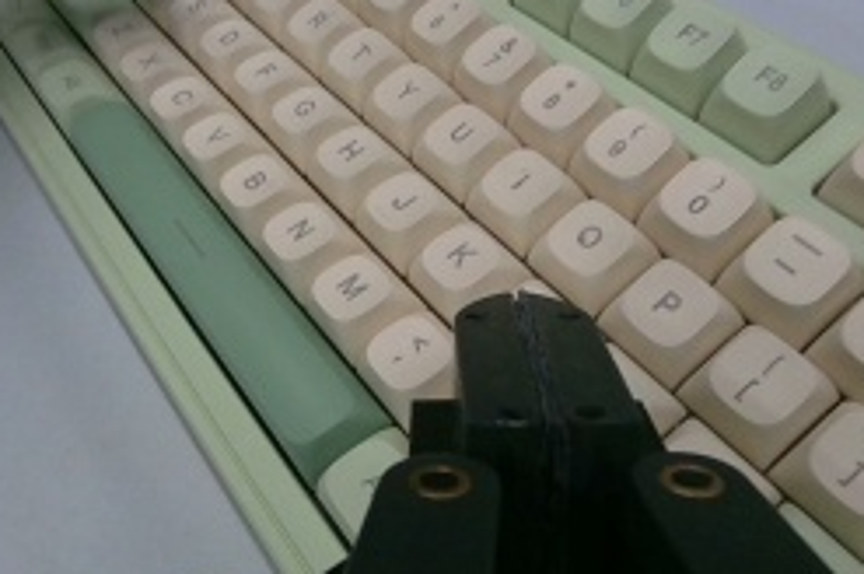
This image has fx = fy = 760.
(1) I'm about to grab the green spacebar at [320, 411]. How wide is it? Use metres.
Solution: roughly 0.017 m
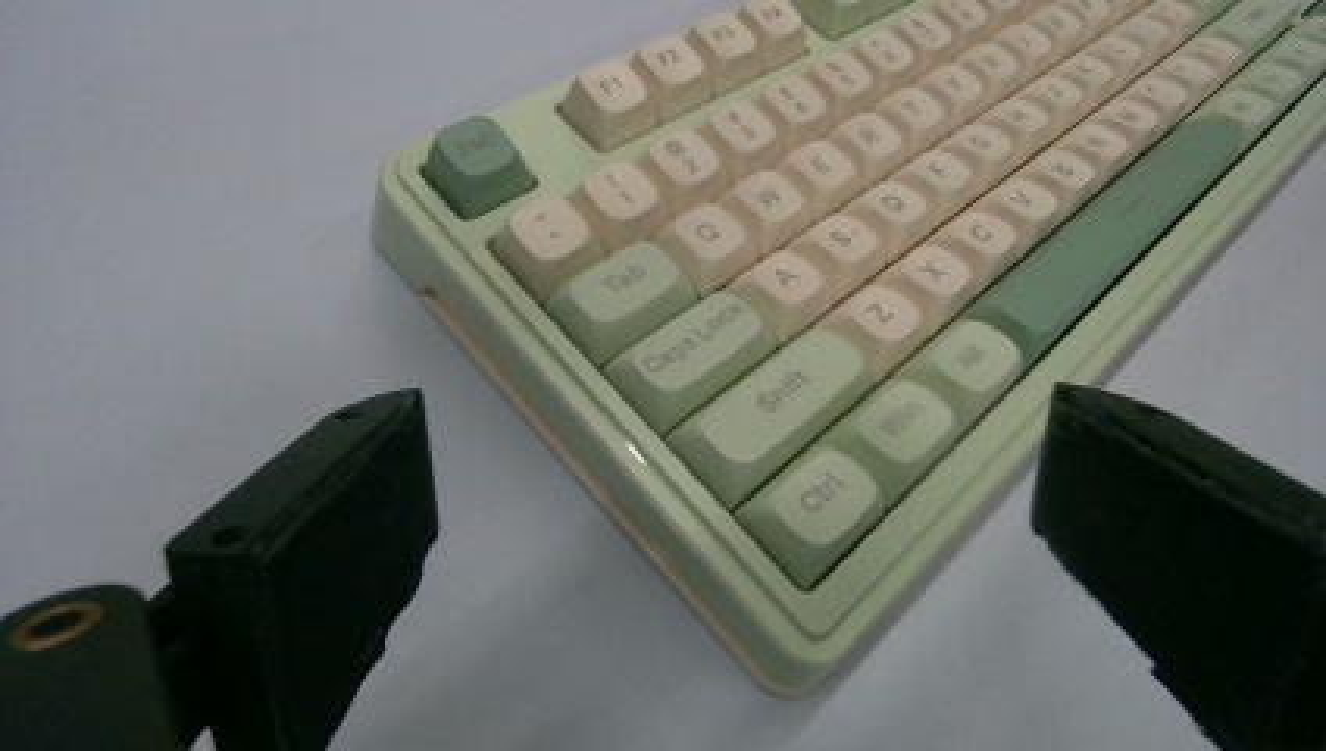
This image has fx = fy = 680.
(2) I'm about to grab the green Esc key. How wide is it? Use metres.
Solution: roughly 0.019 m
